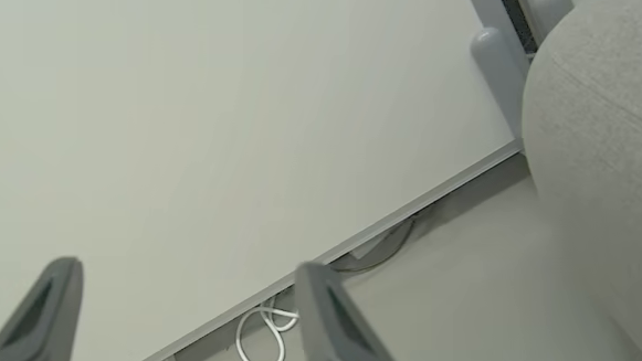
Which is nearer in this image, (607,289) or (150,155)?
(607,289)

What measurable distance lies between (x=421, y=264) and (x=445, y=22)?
0.333 metres

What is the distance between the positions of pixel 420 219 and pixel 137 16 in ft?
1.742

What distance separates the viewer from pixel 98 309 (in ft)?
2.650

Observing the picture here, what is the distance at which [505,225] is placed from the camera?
81.4 cm

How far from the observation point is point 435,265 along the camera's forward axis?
82.3 cm

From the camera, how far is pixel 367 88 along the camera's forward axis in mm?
739

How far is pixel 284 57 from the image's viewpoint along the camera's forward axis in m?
0.699

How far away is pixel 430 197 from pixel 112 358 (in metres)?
0.579

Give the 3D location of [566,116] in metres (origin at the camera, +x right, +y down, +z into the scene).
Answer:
(0.158, -0.040, 0.408)

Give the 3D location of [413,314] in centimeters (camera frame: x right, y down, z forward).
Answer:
(12.5, 18.5, 77.4)

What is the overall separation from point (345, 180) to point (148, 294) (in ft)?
1.151

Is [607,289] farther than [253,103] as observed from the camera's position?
No

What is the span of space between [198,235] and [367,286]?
275mm

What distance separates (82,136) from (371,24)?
0.390 meters

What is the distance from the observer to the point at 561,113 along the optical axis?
0.413 metres

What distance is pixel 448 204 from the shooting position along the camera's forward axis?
90.9 centimetres

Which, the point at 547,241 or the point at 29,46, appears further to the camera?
the point at 547,241

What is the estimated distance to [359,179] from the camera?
0.796m

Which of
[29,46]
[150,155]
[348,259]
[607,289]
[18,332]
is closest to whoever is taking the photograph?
[18,332]

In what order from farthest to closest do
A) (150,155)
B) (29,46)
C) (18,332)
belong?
(150,155) → (29,46) → (18,332)

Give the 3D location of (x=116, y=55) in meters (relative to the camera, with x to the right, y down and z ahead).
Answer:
(-0.249, -0.156, 0.651)

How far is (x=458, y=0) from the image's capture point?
71.4 centimetres
